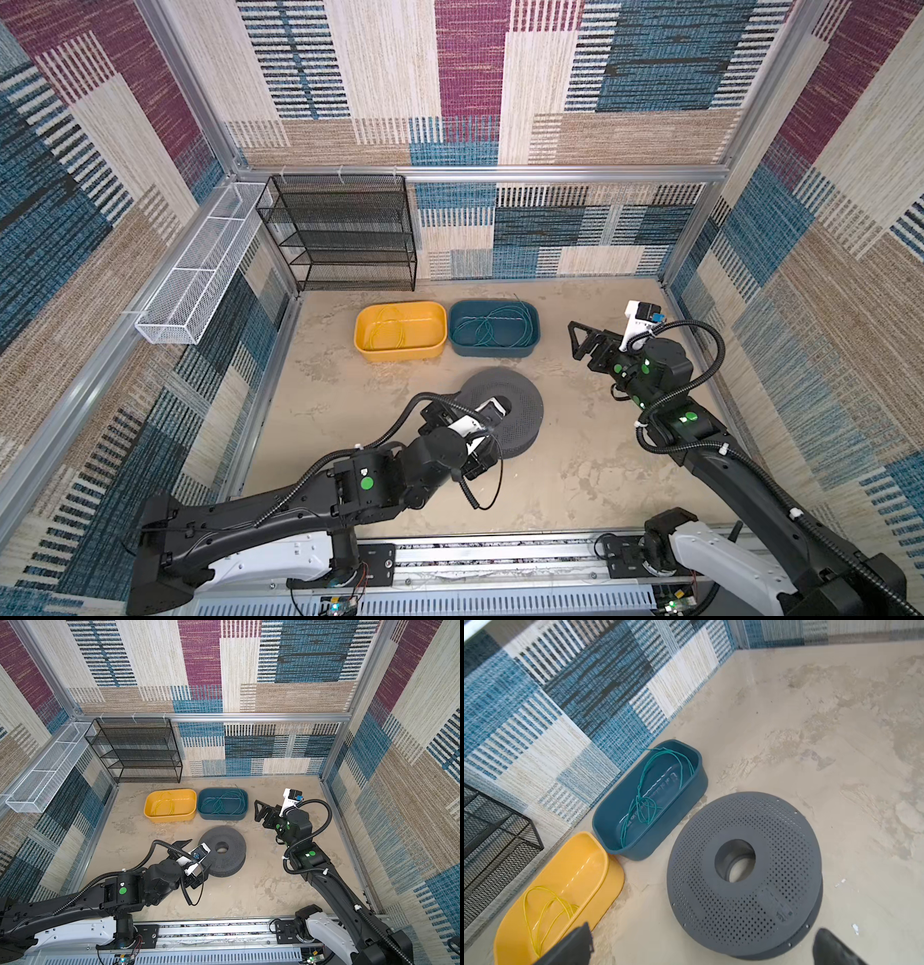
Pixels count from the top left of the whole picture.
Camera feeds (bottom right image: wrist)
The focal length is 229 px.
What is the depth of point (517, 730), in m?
0.504
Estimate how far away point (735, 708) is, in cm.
58.3
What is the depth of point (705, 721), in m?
0.611
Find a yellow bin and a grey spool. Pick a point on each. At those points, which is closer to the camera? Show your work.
Yellow bin: at (614, 876), depth: about 40.9 cm
Grey spool: at (740, 896), depth: about 26.8 cm
Compare the depths: 26.8 < 40.9
Closer to the camera: grey spool
